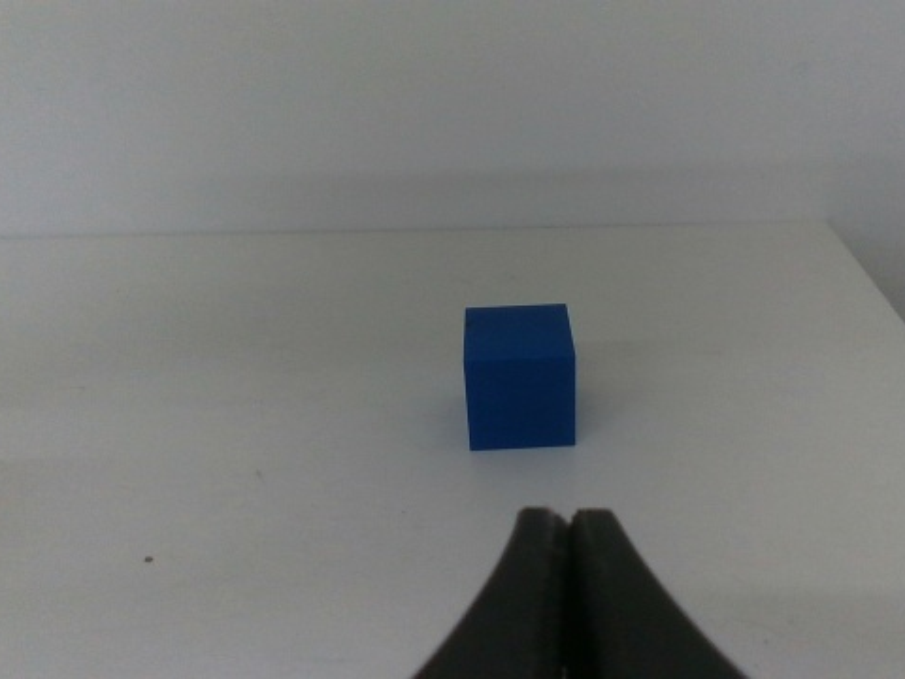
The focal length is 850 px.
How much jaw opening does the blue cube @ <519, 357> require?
Best guess: 4.8 centimeters.
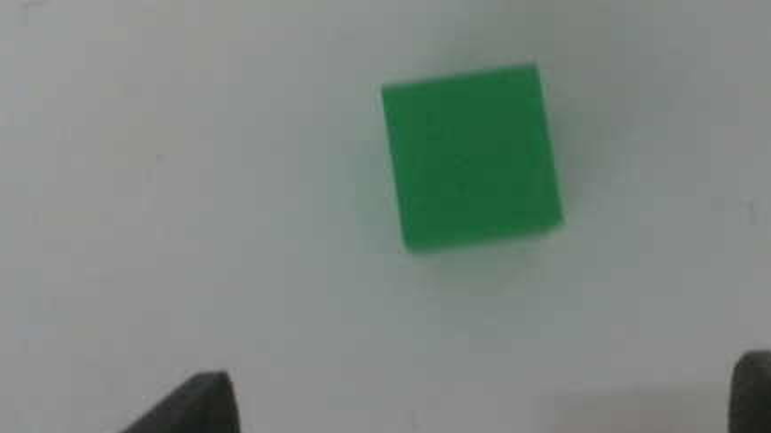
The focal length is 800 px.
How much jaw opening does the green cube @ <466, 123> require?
Best guess: 5.0 centimeters.
